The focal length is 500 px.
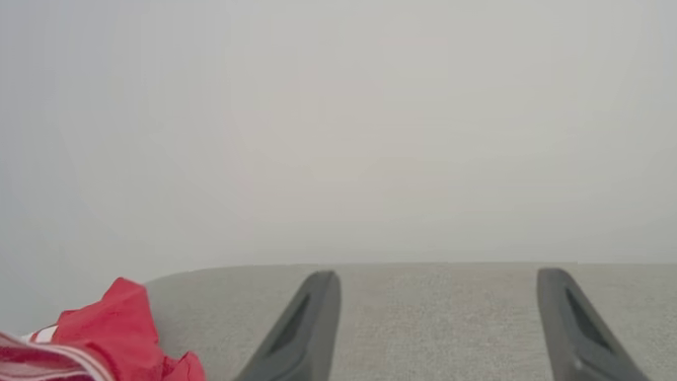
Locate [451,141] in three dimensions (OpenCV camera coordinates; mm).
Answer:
(134, -60, 588)

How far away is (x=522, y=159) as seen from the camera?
58.6cm

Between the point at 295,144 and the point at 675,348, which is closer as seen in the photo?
the point at 675,348

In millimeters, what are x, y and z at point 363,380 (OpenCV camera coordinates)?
(16, 125, 331)

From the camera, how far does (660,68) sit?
52.4 centimetres

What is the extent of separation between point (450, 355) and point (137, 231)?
0.48 metres

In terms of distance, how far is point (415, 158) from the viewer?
1.974 ft

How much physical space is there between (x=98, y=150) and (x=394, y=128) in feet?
1.13

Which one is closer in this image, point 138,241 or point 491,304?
point 491,304

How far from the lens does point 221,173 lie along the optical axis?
640 millimetres

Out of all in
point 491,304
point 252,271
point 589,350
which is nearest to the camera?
point 589,350

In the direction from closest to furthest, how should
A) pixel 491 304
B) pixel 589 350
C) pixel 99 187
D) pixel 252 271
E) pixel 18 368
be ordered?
pixel 589 350, pixel 18 368, pixel 491 304, pixel 252 271, pixel 99 187

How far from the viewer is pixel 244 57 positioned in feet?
1.90

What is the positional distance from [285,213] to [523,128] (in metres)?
0.31

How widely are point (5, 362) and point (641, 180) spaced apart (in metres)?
0.63

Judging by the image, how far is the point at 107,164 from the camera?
651 mm

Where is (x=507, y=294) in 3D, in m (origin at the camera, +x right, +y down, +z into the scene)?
(0.135, 0.084, 0.385)

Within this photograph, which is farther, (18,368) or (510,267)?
(510,267)

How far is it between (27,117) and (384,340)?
50.2 centimetres

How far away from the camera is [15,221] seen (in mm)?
694

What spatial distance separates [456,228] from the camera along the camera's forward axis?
2.068 feet

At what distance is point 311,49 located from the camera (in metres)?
0.57

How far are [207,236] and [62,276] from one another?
0.20 m
